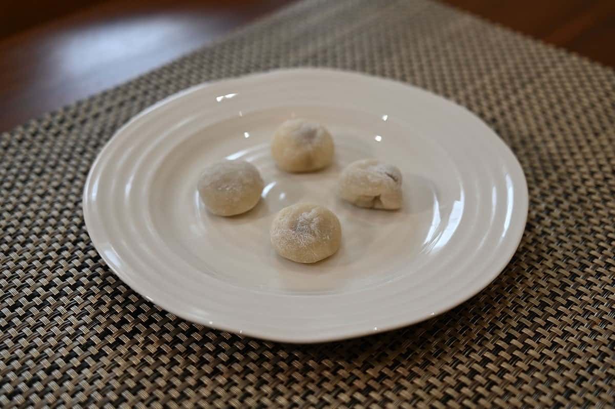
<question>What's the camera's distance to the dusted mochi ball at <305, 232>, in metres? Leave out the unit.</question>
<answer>0.438</answer>
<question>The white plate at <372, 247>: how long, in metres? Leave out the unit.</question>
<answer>0.229</answer>
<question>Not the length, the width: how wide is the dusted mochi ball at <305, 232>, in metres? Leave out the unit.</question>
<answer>0.035</answer>
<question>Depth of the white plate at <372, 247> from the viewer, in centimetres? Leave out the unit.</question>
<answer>45.3</answer>
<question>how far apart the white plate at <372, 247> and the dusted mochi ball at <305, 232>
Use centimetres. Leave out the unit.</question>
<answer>3.8</answer>
